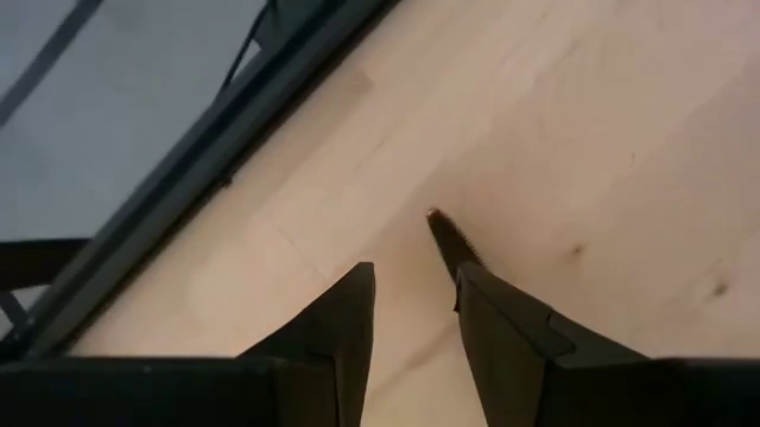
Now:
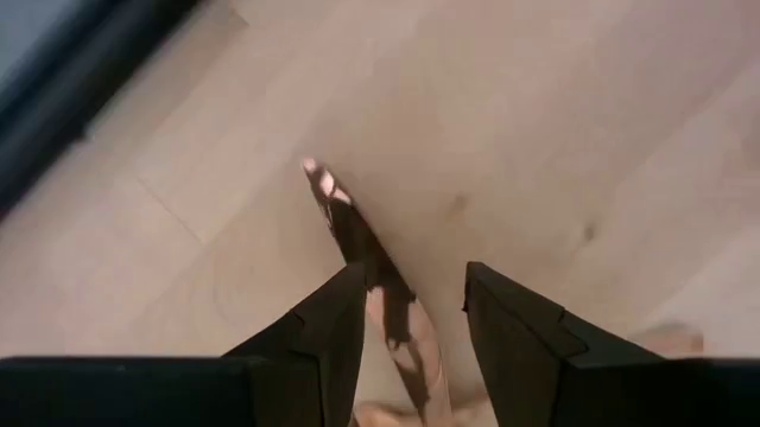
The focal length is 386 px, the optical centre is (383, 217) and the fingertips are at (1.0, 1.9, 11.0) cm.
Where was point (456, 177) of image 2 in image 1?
[573, 227]
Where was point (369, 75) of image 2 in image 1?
[487, 132]
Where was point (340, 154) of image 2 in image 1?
[458, 204]
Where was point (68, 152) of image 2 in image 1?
[218, 194]
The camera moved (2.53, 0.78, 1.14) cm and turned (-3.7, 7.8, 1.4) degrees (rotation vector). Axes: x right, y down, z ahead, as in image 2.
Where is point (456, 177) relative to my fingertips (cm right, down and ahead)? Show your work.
Same point in image 1: (573, 227)
Lens distortion: small
With the camera's turn undone = (573, 227) rotated by (3.7, -7.8, -1.4) degrees = (511, 198)
Shift in x = 511 - 456 = 55 px
Pixels from centre = 511 - 383 = 128 px
Depth = (focal length * move right - pixels from centre * move ahead) / shift = (386 * 2.53 - 128 * 1.14) / 55 = (976.58 - 145.92) / 55 = 830.66 / 55 = 15.1 cm
Right of the camera = (x - centre x) * depth / focal length = (456 - 383) * 15.1 / 386 = 2.9 cm
Down from the camera = (y - centre y) * depth / focal length = (177 - 217) * 15.1 / 386 = -1.6 cm
Offset = (right, down, depth) - fingertips = (2.9, -1.6, 15.1) - (1.0, 1.9, 11.0) = (1.9, -3.5, 4.1) cm
Would closing now pinch that exact spot? no
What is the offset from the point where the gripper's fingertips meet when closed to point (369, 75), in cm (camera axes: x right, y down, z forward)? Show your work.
Same point in image 1: (487, 132)
Lens distortion: small
With the camera's turn undone = (487, 132) rotated by (3.7, -7.8, -1.4) degrees = (431, 106)
Shift in x = 431 - 369 = 62 px
Pixels from centre = 431 - 383 = 48 px
Depth = (focal length * move right - pixels from centre * move ahead) / shift = (386 * 2.53 - 48 * 1.14) / 62 = (976.58 - 54.72) / 62 = 921.86 / 62 = 14.9 cm
Right of the camera = (x - centre x) * depth / focal length = (369 - 383) * 14.9 / 386 = -0.5 cm
Down from the camera = (y - centre y) * depth / focal length = (75 - 217) * 14.9 / 386 = -5.5 cm
Offset = (right, down, depth) - fingertips = (-0.5, -5.5, 14.9) - (1.0, 1.9, 11.0) = (-1.5, -7.4, 3.9) cm
Would closing now pinch that exact spot? no
